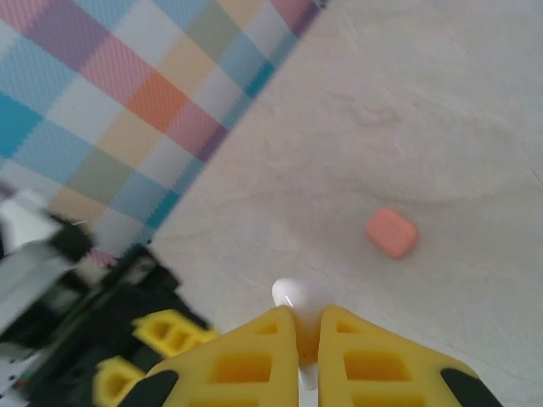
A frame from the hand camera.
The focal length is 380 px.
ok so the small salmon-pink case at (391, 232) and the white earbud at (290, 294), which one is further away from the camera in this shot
The small salmon-pink case sits farther back.

